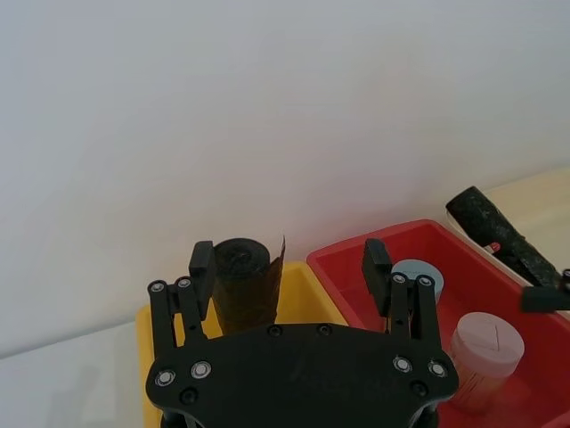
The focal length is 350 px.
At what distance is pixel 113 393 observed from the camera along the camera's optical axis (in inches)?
14.00

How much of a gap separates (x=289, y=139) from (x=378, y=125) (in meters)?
0.11

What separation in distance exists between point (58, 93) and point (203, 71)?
11.3 cm

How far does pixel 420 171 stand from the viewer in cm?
46.4

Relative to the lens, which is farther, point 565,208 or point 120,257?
point 565,208

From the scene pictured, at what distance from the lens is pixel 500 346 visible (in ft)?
0.97

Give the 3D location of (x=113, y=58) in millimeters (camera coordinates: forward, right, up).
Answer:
(268, -131, 121)

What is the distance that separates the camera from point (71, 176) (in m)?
0.30

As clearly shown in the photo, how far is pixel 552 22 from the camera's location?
425 mm

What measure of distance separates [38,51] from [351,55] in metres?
0.26

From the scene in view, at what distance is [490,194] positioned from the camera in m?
0.52

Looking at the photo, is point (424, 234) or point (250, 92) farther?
point (424, 234)

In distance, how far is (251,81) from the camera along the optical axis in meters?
0.32

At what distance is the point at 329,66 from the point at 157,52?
160 millimetres

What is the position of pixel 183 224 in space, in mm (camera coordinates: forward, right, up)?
(373, -107, -9)

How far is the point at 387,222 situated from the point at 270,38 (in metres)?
0.29

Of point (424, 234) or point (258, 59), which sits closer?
point (258, 59)

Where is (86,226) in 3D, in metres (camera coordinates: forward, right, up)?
(0.336, -0.191, -0.010)

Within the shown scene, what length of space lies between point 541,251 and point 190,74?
54.2cm

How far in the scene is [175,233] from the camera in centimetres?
37.6

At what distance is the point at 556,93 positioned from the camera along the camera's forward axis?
49.5cm
